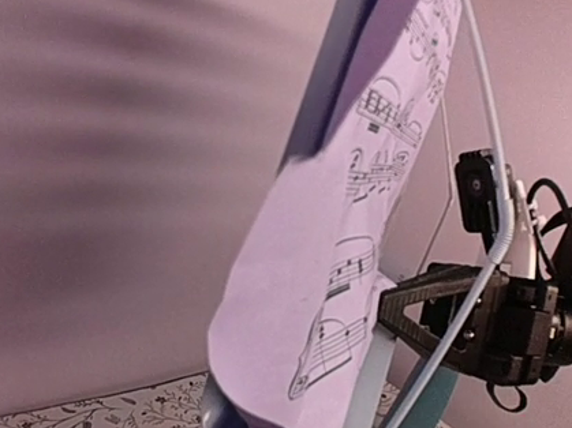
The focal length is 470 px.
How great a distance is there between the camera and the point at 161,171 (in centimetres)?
63.6

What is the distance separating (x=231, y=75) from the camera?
2.153ft

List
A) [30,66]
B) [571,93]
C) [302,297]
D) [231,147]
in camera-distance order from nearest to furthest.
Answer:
[302,297] < [30,66] < [231,147] < [571,93]

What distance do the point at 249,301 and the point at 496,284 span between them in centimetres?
22.6

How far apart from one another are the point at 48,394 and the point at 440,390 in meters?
0.64

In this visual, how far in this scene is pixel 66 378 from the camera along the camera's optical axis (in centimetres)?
63.6

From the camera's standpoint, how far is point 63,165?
20.68 inches

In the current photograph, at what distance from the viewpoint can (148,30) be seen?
537mm

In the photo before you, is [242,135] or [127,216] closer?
[127,216]

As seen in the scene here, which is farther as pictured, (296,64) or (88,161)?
(296,64)

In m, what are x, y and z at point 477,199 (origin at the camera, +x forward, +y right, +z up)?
(0.285, 0.124, 0.010)

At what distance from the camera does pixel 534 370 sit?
0.24 m

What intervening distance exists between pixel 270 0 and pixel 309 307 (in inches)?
25.85

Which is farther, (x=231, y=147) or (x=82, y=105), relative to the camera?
(x=231, y=147)

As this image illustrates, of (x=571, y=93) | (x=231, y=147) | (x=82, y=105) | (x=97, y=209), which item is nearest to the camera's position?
(x=82, y=105)

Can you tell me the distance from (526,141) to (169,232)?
696 mm

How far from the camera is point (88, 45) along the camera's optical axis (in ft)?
1.60

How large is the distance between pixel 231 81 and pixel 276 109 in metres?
0.11

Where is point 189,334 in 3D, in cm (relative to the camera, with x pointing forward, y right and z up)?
(79.4, -17.1, -21.4)

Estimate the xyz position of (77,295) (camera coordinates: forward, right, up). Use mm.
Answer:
(604, -294, -114)

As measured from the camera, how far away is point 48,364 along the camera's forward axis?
605 mm

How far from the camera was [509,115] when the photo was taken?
0.86m

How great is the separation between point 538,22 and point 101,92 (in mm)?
834
